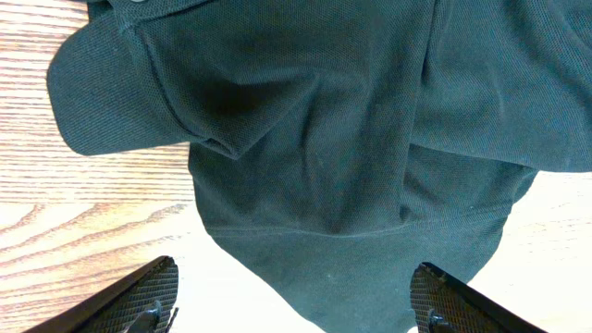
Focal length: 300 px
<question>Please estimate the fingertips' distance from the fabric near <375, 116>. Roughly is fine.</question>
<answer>Around 9 centimetres.</answer>
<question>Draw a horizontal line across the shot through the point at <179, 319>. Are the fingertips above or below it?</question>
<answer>Above.</answer>
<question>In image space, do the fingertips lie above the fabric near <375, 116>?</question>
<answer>No.</answer>
